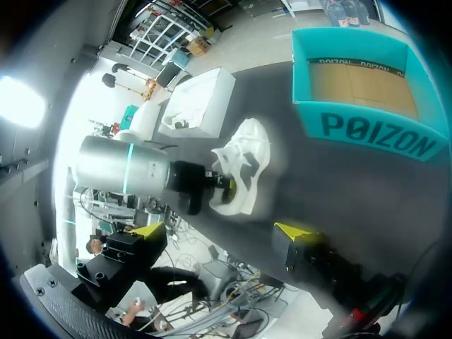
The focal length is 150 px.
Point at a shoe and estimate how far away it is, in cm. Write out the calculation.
Location: (244, 158)
Edge pixels: (239, 211), (242, 123)
Size in pixels = √((242 - 239)² + (211 - 123)²) = 88 px
Actual size ≈ 24.7 cm
Distance from the camera = focal length · actual size / size in pixels = 150 · 24.7 / 88 = 42.1 cm
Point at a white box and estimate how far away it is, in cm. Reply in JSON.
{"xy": [198, 102], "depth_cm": 64.1}
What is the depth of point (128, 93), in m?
3.316
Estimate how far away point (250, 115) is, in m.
0.482
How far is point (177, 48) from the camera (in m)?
2.776
